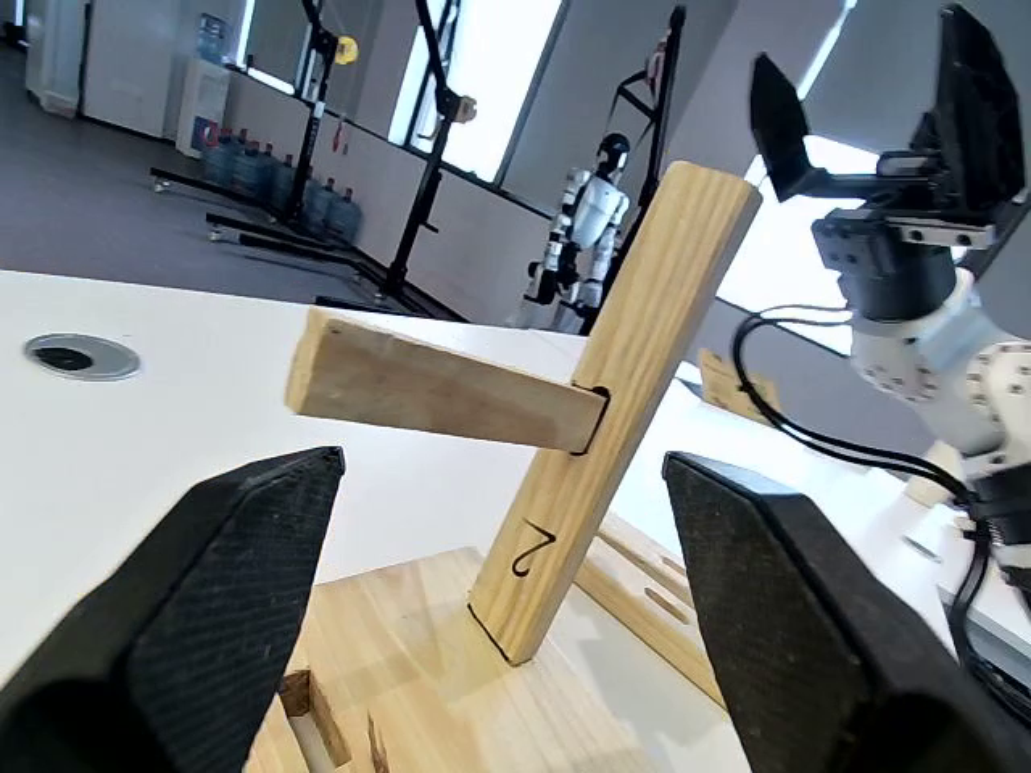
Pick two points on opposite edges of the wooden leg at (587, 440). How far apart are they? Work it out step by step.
Actual size ~ 20.3 cm
Endpoints: (490, 636), (721, 173)
Size in the image = sqrt((721 - 490)**2 + (636 - 173)**2) = 517 px
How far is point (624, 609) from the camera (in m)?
0.302
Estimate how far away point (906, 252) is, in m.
0.255
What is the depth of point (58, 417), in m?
0.263
